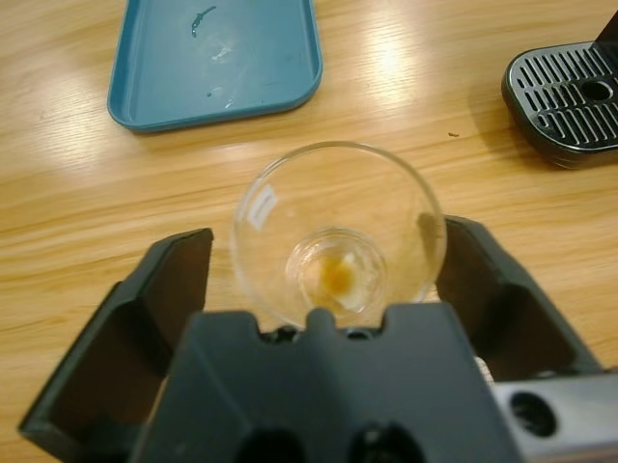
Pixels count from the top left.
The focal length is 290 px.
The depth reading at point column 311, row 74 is 8.9 inches.
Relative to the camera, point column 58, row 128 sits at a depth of 9.2 inches.
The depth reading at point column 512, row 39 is 8.8 inches.
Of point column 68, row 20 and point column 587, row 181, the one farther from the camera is point column 68, row 20.
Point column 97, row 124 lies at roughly 9.1 inches from the camera.
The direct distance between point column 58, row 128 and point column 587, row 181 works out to 15.7 inches.
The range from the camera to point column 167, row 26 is 10.2 inches.
